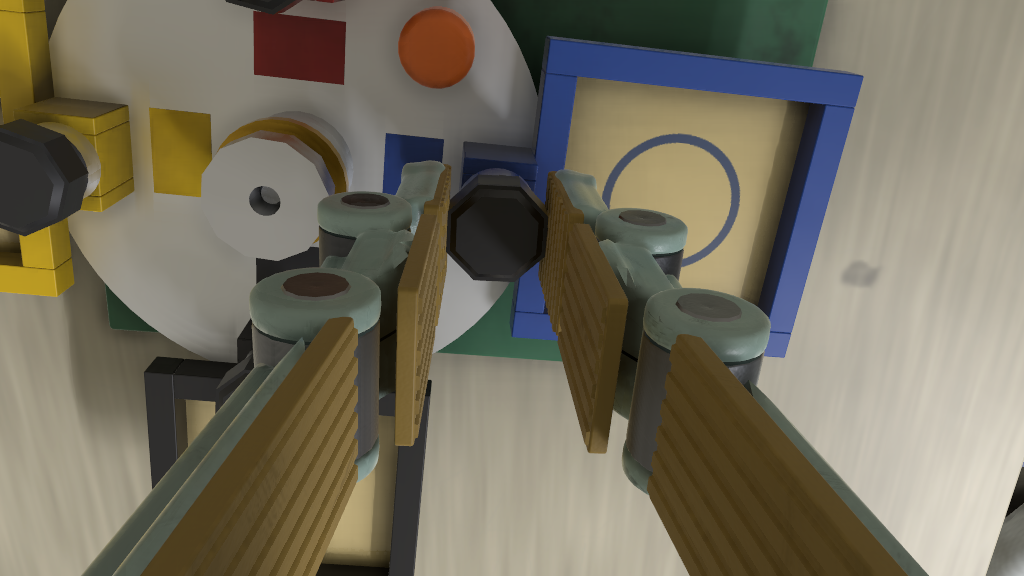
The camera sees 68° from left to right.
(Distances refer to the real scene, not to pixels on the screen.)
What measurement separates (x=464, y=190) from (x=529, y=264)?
2.7cm

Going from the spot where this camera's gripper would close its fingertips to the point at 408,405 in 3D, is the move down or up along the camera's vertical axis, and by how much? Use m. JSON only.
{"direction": "down", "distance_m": 0.031}

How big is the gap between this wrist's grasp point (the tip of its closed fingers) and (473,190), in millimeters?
19

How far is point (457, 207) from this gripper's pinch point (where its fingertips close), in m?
0.018

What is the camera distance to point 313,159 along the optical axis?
8.43 inches

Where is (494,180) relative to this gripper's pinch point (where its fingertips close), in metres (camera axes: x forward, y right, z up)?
(0.011, -0.001, 0.019)

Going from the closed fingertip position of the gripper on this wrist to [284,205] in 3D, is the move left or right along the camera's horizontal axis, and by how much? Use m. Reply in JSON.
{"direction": "left", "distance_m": 0.060}

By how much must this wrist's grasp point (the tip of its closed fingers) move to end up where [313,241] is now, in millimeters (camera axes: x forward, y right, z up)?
(20, -53, 3)

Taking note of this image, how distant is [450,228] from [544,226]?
0.026 metres

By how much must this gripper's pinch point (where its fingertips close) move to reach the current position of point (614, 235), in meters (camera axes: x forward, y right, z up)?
(-0.031, 0.026, 0.001)

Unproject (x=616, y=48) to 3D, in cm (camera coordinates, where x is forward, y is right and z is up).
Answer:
(23.2, 3.2, 7.2)

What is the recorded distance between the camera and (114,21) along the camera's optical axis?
0.768 feet

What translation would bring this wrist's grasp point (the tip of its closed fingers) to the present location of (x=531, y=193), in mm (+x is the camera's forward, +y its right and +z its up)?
(14, 9, 16)

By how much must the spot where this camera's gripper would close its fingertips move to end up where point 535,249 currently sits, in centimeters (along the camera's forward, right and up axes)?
(1.2, 1.0, 0.0)

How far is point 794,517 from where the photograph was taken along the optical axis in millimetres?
86

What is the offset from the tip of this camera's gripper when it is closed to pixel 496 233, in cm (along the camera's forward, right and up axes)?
(0.9, -0.1, 0.5)

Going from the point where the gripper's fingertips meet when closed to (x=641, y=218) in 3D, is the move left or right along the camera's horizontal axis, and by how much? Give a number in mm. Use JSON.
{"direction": "right", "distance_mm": 33}

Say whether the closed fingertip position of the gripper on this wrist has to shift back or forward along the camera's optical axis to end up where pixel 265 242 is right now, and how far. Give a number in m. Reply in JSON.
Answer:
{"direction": "forward", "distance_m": 0.020}

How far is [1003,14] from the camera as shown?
0.954 feet

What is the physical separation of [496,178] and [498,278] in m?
0.028
